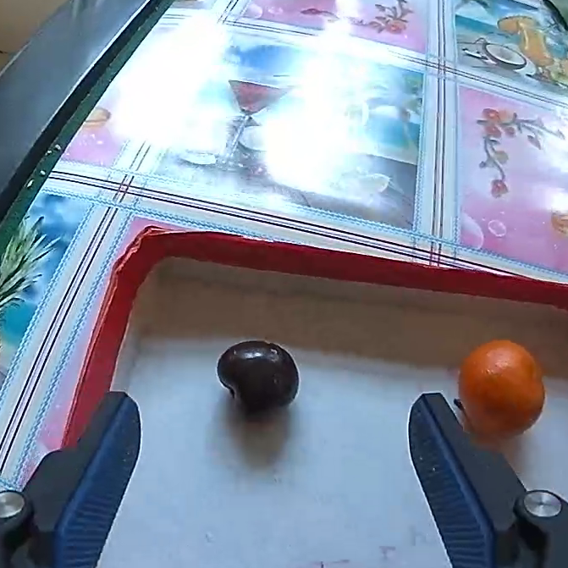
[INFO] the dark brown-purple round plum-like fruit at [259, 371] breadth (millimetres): 24
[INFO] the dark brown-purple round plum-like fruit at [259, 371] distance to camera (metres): 0.16
